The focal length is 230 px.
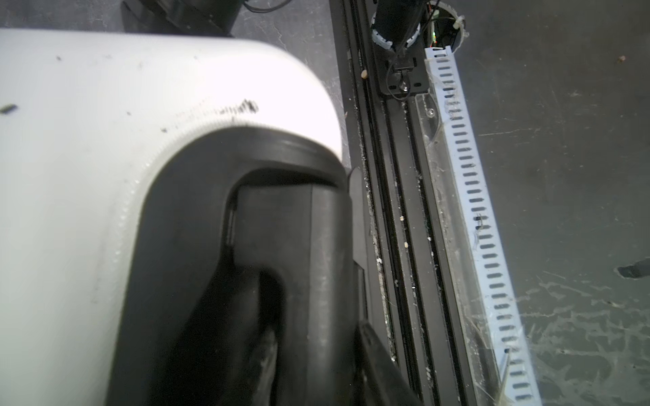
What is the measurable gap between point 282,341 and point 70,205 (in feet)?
0.27

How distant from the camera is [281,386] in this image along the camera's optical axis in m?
0.07

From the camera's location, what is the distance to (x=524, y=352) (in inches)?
10.61

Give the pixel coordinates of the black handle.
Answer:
[316, 246]

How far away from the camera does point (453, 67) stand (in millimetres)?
341

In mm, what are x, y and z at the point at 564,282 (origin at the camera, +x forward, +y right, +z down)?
(283, 302, 92)

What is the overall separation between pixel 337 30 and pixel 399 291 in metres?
0.38

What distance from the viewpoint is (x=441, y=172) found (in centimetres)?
31.4

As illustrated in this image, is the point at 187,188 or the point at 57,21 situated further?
the point at 57,21

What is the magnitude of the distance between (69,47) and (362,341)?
0.15 meters

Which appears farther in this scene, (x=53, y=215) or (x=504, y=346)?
(x=504, y=346)

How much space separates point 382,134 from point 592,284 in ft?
1.04

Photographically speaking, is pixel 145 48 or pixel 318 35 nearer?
pixel 145 48

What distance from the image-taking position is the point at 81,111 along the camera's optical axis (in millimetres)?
81

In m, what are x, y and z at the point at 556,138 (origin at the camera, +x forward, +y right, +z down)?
(0.319, 0.328, -0.086)

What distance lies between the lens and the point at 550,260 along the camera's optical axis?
28.8 cm

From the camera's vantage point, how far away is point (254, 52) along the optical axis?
0.09 metres

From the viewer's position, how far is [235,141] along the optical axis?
0.253ft
